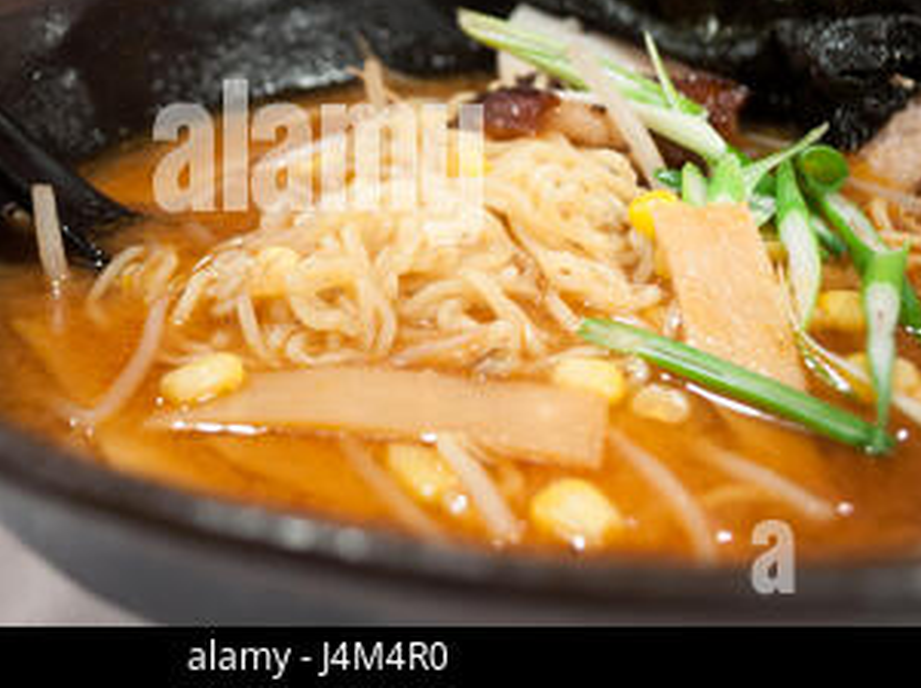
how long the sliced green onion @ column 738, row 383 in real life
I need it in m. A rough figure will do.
Roughly 0.06 m at its longest.
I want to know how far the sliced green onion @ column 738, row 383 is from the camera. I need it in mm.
About 307 mm from the camera.
